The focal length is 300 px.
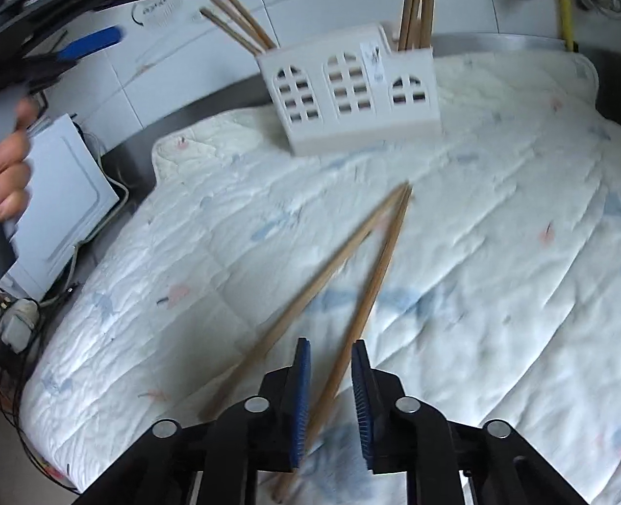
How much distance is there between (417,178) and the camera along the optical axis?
10.07 inches

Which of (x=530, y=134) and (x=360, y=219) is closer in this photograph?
(x=360, y=219)

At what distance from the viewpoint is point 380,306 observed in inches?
6.66

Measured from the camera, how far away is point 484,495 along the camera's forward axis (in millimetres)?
46

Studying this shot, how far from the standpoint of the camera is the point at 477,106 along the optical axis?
0.34 metres

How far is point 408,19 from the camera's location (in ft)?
0.70

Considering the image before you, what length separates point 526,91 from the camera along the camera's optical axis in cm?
30.7

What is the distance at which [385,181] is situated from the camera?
0.874 feet

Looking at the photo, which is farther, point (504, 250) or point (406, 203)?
point (406, 203)

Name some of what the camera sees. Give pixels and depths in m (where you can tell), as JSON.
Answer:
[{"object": "quilted mat", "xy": [524, 233], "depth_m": 0.168}, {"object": "white appliance", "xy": [64, 184]}]

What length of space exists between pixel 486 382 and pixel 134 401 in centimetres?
22.2

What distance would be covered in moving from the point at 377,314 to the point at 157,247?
271mm

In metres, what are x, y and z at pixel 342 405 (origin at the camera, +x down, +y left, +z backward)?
(0.073, -0.015, -0.132)

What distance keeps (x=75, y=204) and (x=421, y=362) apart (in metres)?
0.63

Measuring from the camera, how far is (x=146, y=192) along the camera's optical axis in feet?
1.90

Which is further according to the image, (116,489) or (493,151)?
(493,151)

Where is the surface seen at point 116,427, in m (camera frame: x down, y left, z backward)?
(0.121, 0.143, -0.156)

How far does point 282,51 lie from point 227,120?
0.20 metres
